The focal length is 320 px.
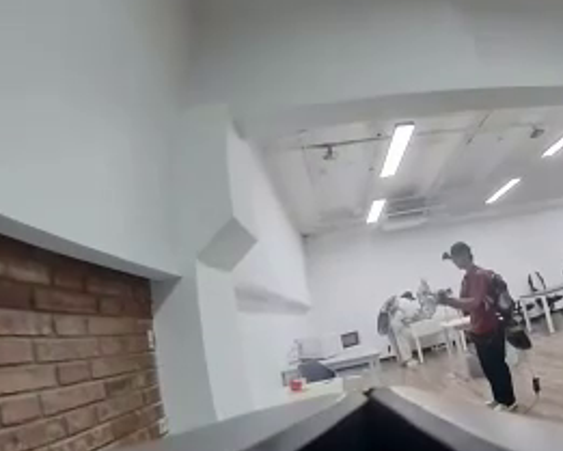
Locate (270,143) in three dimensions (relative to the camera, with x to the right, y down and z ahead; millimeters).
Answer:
(-120, -827, 3279)

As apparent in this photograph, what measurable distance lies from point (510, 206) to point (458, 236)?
3.416 ft

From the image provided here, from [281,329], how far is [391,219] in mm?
2350

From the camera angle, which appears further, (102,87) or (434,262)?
(434,262)

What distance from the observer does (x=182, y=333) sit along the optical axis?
112.1 centimetres

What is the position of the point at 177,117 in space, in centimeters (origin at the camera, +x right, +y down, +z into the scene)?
(-44.4, -45.2, 135.6)

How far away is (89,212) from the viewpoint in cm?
73.6

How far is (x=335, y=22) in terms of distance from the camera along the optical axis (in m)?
1.53

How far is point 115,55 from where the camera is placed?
0.90m

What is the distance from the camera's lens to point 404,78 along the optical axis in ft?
4.58

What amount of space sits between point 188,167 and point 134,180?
0.34 meters

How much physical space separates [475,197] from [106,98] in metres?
4.75

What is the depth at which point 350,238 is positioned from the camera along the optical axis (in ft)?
15.48

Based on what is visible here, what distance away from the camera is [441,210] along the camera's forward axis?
439.3 cm

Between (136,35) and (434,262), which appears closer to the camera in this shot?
(136,35)

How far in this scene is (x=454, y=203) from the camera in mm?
4337

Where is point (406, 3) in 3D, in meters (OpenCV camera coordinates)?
(0.635, -1.239, 1.510)

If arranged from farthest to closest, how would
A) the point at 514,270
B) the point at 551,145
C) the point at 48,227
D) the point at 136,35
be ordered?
the point at 514,270 > the point at 551,145 > the point at 136,35 > the point at 48,227

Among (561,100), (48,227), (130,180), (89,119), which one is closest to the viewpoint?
(48,227)

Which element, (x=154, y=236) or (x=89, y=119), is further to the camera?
(x=154, y=236)

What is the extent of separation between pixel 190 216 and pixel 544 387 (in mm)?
3230

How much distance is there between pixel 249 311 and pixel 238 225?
121.3 centimetres

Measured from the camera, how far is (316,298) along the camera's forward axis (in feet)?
15.16
